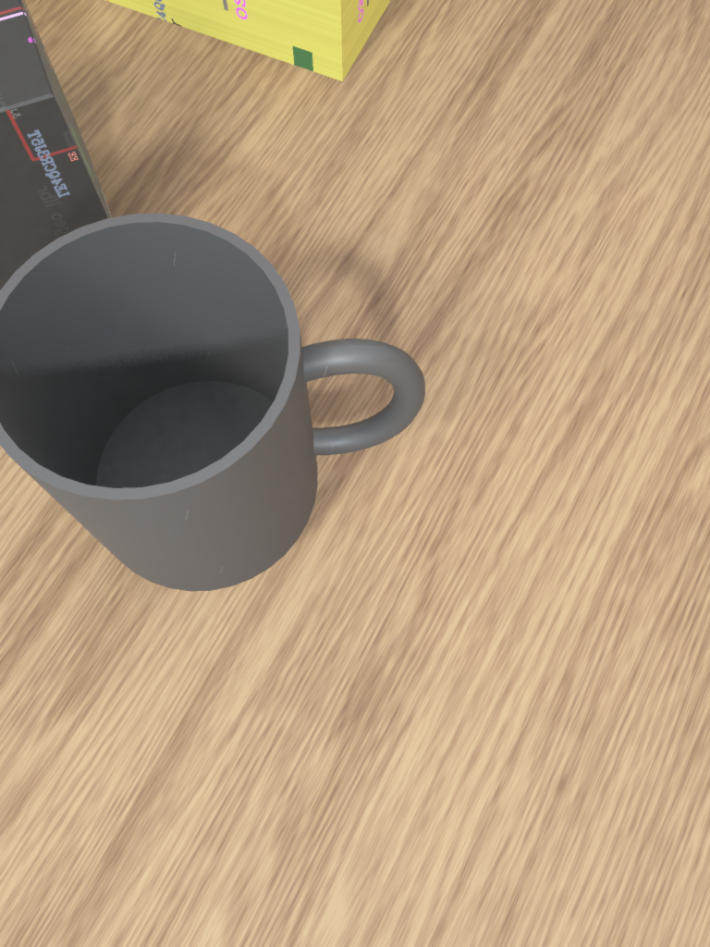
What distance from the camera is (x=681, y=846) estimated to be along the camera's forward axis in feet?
0.860

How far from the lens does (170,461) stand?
30.6 centimetres

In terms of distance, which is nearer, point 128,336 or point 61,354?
point 61,354

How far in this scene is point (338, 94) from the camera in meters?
0.373

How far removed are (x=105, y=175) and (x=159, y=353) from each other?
0.379 ft

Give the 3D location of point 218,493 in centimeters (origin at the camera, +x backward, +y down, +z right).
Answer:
(-21.2, 0.5, -3.5)

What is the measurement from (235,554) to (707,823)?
175 millimetres

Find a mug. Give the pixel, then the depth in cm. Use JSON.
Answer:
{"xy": [174, 392], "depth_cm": 31.6}

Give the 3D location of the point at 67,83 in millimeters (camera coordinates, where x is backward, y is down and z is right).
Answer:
(-376, -178, -131)

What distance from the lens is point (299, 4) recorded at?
347mm

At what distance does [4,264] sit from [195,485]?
0.554ft

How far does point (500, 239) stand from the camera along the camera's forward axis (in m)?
0.345

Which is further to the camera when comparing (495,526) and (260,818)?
(495,526)

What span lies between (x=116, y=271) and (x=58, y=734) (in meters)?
0.153

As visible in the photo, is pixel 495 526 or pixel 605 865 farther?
pixel 495 526

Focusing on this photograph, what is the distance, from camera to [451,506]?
0.303 metres

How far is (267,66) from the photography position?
0.380 metres

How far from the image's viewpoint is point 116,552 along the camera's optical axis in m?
0.263
